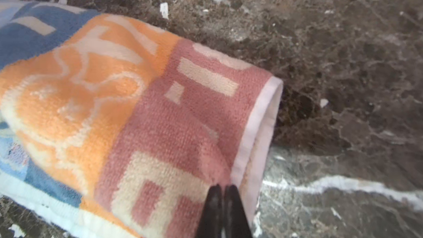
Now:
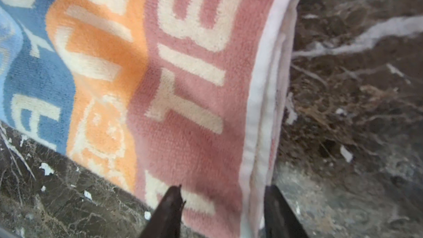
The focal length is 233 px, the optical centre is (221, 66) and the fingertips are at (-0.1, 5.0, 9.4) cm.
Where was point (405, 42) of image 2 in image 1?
[344, 195]
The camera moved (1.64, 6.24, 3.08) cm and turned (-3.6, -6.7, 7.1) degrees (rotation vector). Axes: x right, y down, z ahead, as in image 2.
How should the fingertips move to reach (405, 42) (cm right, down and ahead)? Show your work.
Same point in image 1: (344, 195)
Lens distortion: small, but non-square pixels can throw off triangulation
Estimated depth ≈ 10.1 cm
Right of the camera = (x - centre x) × depth / focal length = (405 - 221) × 10.1 / 233 = 8.0 cm
Down from the camera = (y - centre y) × depth / focal length = (42 - 66) × 10.1 / 233 = -1.0 cm
From the fingertips = (right, down, depth) - fingertips = (8.0, -1.0, 10.1) - (-0.1, 5.0, 9.4) = (8.1, -6.0, 0.7) cm
Is that point where the fingertips would close? no
